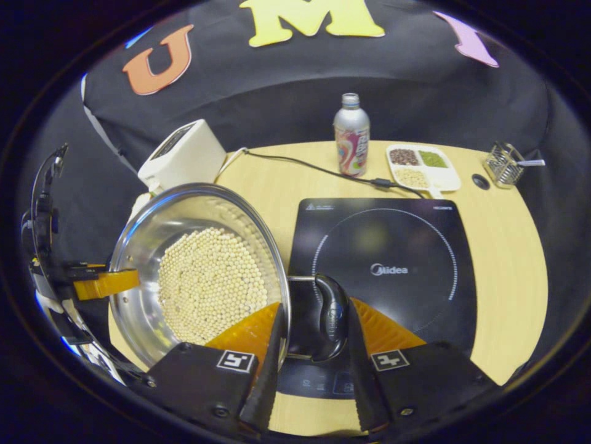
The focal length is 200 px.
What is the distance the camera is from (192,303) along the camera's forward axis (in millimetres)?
204

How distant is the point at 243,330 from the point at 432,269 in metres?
0.246

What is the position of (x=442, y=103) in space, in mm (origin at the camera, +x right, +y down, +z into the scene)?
(409, -394, 350)

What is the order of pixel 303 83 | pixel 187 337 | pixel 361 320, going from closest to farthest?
pixel 361 320 → pixel 187 337 → pixel 303 83

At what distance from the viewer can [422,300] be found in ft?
0.645

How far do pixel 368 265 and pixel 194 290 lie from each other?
23.1cm

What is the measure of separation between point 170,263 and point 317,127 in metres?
0.539

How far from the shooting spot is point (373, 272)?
24.2 centimetres

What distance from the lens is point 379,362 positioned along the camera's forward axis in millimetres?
57

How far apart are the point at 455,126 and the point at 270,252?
2.234 feet

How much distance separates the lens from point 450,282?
0.196m

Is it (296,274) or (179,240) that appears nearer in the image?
(179,240)

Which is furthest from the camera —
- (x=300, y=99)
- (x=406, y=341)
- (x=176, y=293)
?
(x=300, y=99)

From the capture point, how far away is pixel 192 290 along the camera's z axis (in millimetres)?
211

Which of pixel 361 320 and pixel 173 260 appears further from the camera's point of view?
pixel 173 260

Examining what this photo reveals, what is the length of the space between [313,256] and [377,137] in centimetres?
48.8

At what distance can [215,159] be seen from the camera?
0.497m

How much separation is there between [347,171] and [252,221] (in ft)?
1.001

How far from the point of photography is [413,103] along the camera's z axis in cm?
38.7

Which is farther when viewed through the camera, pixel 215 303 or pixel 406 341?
pixel 215 303

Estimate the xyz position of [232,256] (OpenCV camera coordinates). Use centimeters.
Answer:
(-7.2, 4.3, 21.4)

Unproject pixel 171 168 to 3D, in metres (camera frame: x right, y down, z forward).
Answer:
(-0.264, -0.128, 0.348)

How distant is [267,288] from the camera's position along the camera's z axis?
0.609ft
